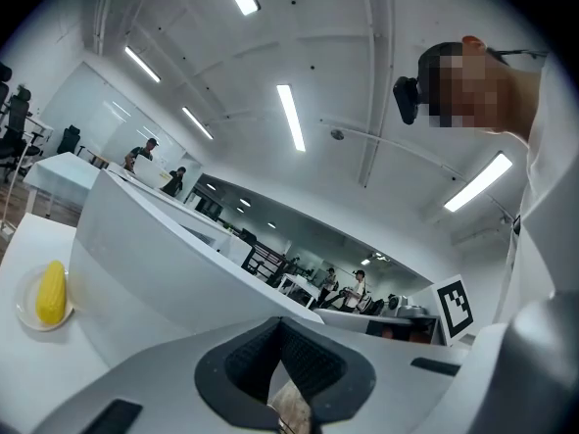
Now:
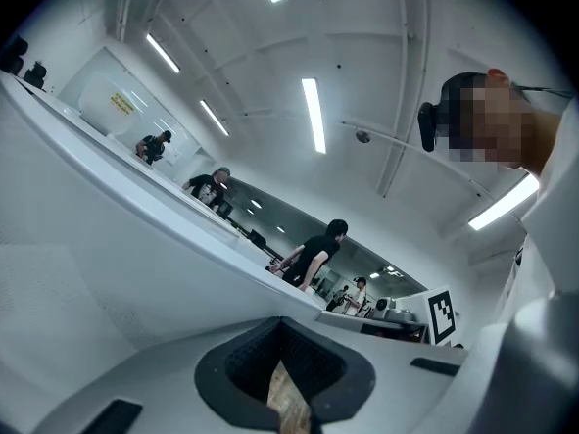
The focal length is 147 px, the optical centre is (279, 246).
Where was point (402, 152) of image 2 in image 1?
[376, 145]
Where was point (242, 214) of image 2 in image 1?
[232, 213]
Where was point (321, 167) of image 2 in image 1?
[303, 164]
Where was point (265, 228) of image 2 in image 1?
[256, 225]
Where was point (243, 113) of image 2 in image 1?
[225, 116]
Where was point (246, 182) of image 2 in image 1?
[234, 183]
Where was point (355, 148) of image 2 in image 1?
[331, 145]
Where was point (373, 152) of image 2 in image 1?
[350, 147]
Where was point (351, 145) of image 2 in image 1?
[328, 142]
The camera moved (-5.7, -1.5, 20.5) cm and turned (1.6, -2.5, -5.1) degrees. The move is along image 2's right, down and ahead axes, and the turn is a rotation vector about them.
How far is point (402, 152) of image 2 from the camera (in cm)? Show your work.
In image 1: (376, 145)
Lens distortion: too large to triangulate
Estimated depth ≈ 165.4 cm
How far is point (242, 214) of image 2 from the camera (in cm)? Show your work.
In image 1: (232, 213)
Lens distortion: small
With the camera's turn undone = (232, 213) rotated by (-1.6, 2.5, 5.1) degrees = (242, 214)
Parallax in x = 242 - 242 = 0 px, too small to triangulate
Estimated depth ≈ 522.4 cm
